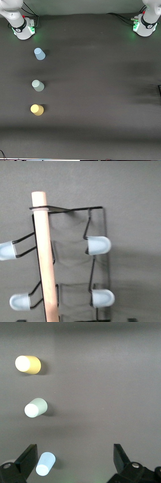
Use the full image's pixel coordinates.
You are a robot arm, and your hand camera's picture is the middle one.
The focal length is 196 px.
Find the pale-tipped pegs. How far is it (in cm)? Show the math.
Location: (98, 245)
Endpoints: (88, 245), (111, 245)
Size in pixels = 111 - 88 = 23 px
Physical size ≈ 2.5 cm
Distance = focal length * physical size / size in pixels = 196 * 2.5 / 23 = 21.3 cm
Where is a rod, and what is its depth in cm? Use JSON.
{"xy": [49, 289], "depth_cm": 20.2}
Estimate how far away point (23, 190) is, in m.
0.36
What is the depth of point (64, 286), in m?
0.39
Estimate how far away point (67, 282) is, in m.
0.39
